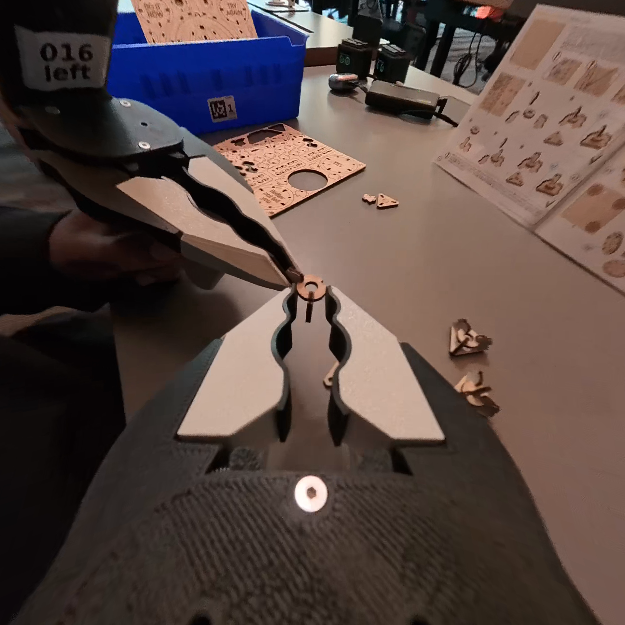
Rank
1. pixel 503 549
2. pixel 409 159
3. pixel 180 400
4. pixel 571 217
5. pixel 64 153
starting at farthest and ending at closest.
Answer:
pixel 409 159, pixel 571 217, pixel 64 153, pixel 180 400, pixel 503 549

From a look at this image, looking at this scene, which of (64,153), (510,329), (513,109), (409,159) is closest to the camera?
(64,153)

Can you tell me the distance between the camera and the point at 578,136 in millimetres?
272

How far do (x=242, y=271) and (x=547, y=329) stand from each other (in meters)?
0.265

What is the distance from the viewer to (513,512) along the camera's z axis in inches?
2.00

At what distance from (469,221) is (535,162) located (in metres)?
0.093

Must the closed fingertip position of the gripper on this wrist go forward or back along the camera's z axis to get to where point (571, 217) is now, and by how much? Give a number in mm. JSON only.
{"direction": "forward", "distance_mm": 129}

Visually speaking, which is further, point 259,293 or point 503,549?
point 259,293

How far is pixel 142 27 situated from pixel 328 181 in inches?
15.78

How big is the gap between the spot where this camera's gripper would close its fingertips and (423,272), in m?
0.161

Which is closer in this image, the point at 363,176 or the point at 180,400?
the point at 180,400

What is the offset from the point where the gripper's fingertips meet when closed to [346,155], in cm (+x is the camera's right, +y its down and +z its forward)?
(5.1, -22.4, 24.5)

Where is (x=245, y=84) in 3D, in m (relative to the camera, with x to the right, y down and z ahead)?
(-0.099, -0.335, 0.385)

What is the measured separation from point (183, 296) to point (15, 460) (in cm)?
14.0

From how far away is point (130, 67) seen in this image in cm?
31.4

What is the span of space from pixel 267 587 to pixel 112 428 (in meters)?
0.188

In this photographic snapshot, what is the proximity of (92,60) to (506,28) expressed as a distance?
7.174ft

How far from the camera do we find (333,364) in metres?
0.201

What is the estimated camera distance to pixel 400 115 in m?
0.495

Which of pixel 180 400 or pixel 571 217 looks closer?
pixel 180 400

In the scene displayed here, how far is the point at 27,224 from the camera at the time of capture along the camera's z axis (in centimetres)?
18.4

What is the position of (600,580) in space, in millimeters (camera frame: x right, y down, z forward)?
(154, 144, 140)

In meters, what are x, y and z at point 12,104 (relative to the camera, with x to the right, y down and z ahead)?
(-0.155, -0.108, 0.135)

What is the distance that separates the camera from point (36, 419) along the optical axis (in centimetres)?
16.5

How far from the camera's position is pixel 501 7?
1304mm

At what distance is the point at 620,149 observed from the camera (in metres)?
0.251

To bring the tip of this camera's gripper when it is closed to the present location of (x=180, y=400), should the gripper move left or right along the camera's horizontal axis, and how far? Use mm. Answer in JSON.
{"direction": "left", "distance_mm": 36}
